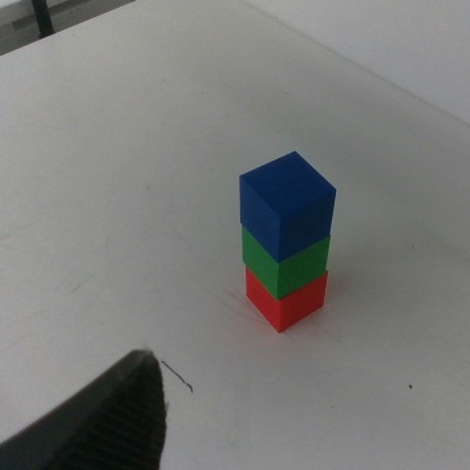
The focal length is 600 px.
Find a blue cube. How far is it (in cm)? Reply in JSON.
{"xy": [286, 191], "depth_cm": 42.0}
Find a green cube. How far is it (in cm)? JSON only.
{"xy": [283, 276], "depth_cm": 46.0}
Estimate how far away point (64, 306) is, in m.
0.51
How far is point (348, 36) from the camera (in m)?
0.80
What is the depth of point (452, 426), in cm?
47.3
